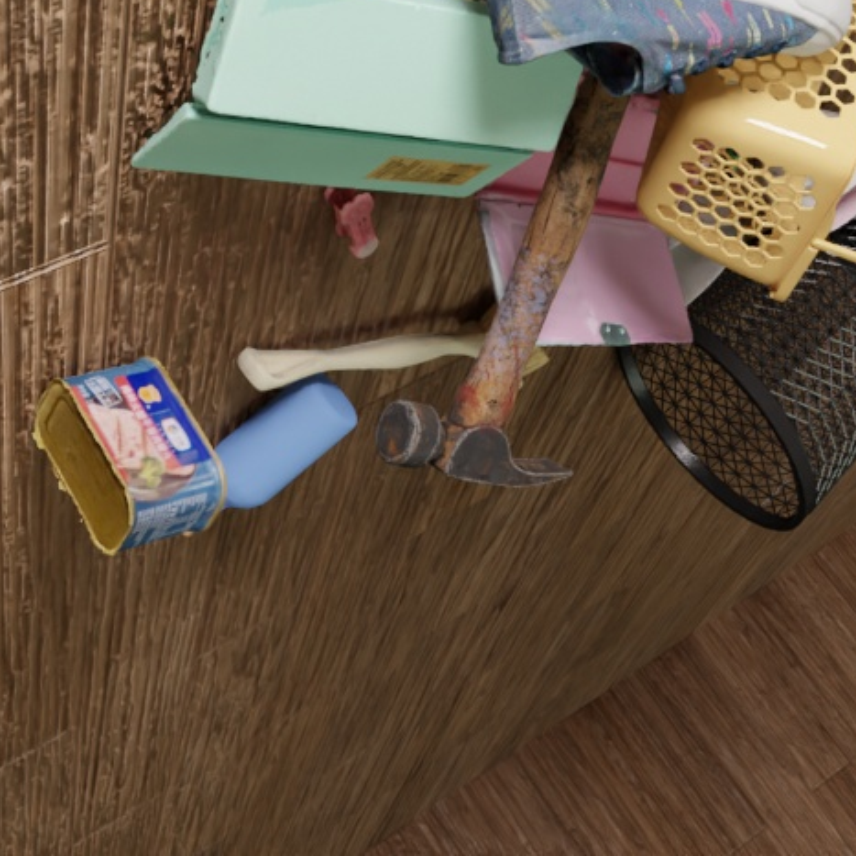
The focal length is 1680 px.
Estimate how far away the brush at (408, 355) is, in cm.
108.7
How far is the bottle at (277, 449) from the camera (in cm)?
106.6
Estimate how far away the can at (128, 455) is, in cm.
88.3
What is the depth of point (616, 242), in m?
0.971
